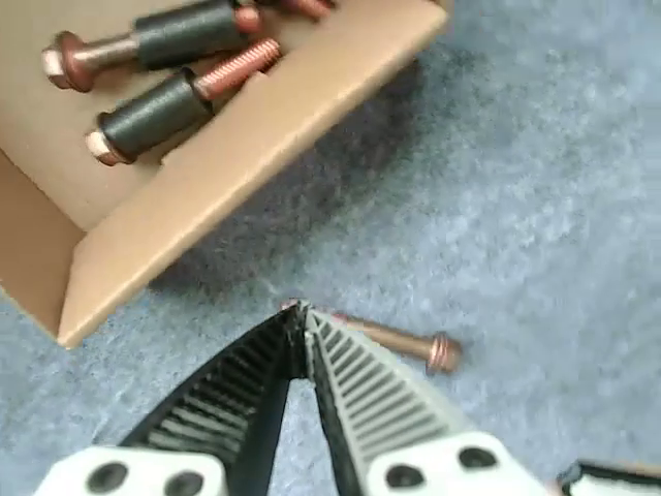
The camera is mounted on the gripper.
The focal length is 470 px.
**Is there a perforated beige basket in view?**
Nope.

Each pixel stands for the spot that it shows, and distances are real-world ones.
**Straight-line distance, pixel [380, 38] to pixel [649, 265]?**
About 13.7 cm.

**Tell me the distance from the viewpoint to the loose bolt at [398, 339].**
About 19.3 cm.

